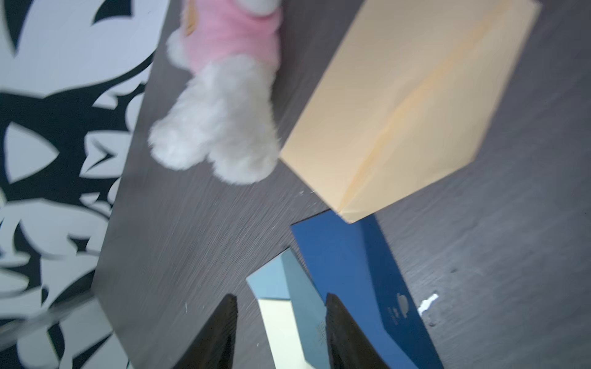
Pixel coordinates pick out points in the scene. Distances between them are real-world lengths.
Operator: What distance is there between the point at (132, 236) and the point at (116, 32)? Don't use digits.
Robot: Forty-four centimetres.
Operator: distance the point at (373, 31) and the point at (446, 105)
Don't use digits.
Robot: Ten centimetres.
Operator: Estimate depth: the point at (116, 32). Don't use digits.
Robot: Thirty-five centimetres.
Operator: depth from camera for the point at (347, 160)
Don't use digits.
Robot: Twenty-four centimetres.
Operator: Please verify whether the lens is less than 60 centimetres from the point at (258, 334).
Robot: Yes.
Operator: From this vantage point, how far off is the point at (446, 105)? Don't use digits.
Robot: Nineteen centimetres.
Operator: Give me the depth of the point at (373, 31). Don't use digits.
Robot: Twenty-one centimetres.
Operator: What's the distance to the point at (132, 236) from the camera position? Don't use digits.
Robot: Fifty-five centimetres.
